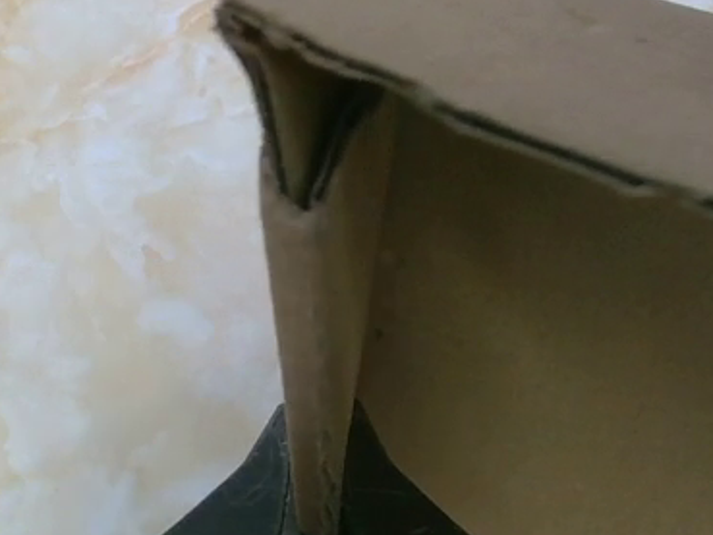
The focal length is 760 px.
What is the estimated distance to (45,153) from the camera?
274 millimetres

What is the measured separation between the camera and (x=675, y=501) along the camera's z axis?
197 millimetres

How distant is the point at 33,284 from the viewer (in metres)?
0.252

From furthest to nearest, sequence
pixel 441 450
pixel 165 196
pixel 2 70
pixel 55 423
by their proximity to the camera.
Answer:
pixel 2 70
pixel 165 196
pixel 55 423
pixel 441 450

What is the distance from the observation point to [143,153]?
0.898 feet

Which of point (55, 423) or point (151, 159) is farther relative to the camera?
point (151, 159)

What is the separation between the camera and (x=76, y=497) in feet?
0.727

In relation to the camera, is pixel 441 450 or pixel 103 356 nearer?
pixel 441 450

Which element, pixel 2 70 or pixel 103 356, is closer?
pixel 103 356

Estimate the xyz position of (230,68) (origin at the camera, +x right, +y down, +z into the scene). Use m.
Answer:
(-0.048, -0.075, 0.289)

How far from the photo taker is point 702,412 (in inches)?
7.73

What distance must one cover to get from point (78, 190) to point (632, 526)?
209 mm

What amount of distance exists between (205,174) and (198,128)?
0.066 feet

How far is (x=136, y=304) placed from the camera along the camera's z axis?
9.79 inches

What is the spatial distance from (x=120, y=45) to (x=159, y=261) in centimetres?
9.6

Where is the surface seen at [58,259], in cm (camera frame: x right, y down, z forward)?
(-10.3, -0.3, 25.6)

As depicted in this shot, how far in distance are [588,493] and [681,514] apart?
2.5cm

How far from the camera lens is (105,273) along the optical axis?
0.253 m

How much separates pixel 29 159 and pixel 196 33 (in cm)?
8.0

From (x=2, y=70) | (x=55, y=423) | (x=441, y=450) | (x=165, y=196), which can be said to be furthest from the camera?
(x=2, y=70)

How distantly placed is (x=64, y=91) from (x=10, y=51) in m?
0.032

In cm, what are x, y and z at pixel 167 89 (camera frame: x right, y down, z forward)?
(-7.1, -6.6, 28.5)

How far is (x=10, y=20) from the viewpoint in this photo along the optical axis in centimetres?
30.1
